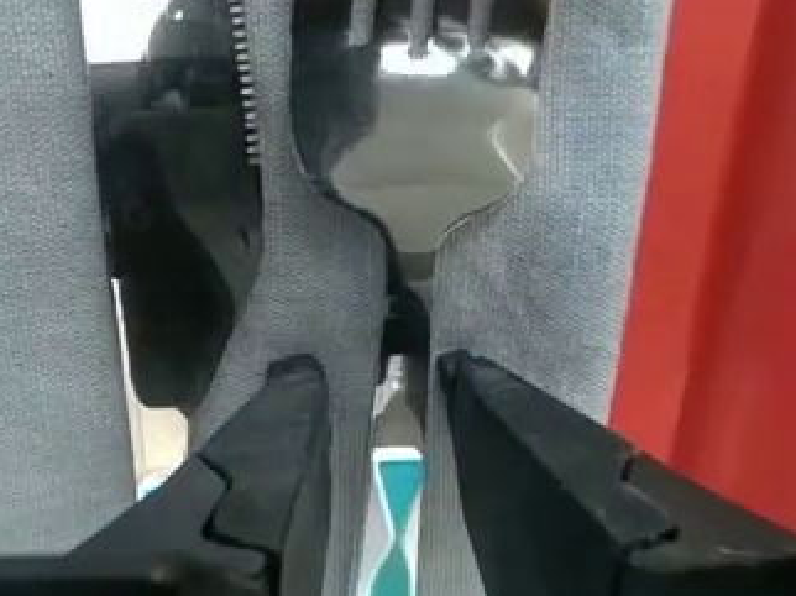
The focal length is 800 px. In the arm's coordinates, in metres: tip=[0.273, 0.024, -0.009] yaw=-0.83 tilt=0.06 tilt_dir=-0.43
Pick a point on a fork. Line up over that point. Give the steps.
Fork: pixel (414, 70)
Spot straight below the gripper: (401, 379)
Error right in the picture: about 0.000 m
Error up in the picture: about 0.041 m
Picture right, in the arm's axes = (cos(yaw), sin(yaw)) = (cos(-0.83), sin(-0.83)) = (0.675, -0.738)
Picture up, in the arm's axes = (-sin(yaw), cos(yaw)) = (0.738, 0.675)
Move = error right * picture right + error up * picture up = 0.000 * (0.675, -0.738) + 0.041 * (0.738, 0.675) = (0.030, 0.028) m
New position = tip + move = (0.273, 0.024) + (0.030, 0.028) = (0.303, 0.052) m
Distance to move = sqrt(0.030^2 + 0.028^2) = 0.041 m
Lined up before moving (within 0.02 m)? 0.041 >= 0.02, so no
